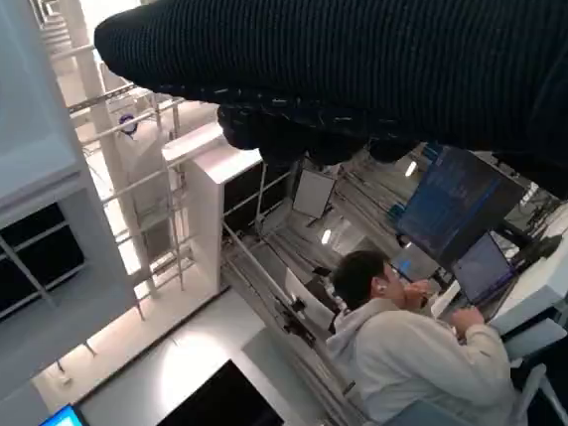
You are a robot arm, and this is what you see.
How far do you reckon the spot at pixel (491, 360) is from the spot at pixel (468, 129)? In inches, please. about 42.8 inches
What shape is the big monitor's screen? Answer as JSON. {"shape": "rectangle"}
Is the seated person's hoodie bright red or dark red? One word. Neither—white
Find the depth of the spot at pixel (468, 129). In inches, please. about 2.4 inches
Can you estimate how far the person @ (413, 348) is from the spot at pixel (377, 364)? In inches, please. about 4.6 inches
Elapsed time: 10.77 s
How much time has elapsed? 10.77 seconds
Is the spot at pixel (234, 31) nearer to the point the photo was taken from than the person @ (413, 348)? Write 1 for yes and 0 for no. 1
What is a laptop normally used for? Computing work
